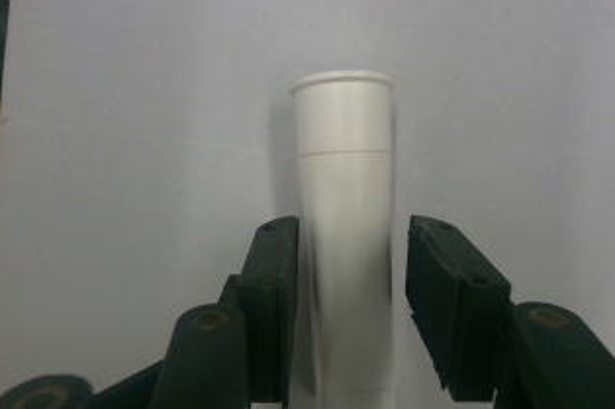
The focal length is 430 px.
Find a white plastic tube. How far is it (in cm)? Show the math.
Pixel: (341, 98)
Opposite edges: (310, 252), (388, 252)
Size in the image = 388 − 310 = 78 px
True size ≈ 1.7 cm
Depth = focal length × true size ÷ size in the image = 430 × 1.7 ÷ 78 = 9.4 cm
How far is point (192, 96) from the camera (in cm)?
12.3
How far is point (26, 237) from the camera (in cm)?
12.2
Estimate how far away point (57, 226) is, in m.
0.12
